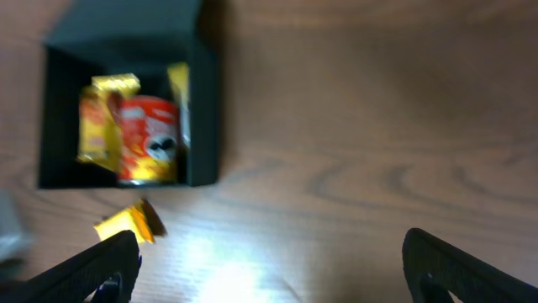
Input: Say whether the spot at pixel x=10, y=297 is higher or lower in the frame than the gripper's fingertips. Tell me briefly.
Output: The spot at pixel x=10, y=297 is lower in the frame.
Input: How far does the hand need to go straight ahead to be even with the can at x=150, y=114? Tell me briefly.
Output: Looks like 23.1 centimeters.
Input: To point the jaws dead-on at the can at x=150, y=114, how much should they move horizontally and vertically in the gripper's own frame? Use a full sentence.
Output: Move the gripper 13.7 centimeters to the left and 2.3 centimeters down.
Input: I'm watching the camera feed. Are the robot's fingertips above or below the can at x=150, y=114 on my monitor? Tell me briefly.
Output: The robot's fingertips appear below the can at x=150, y=114 in the shot.
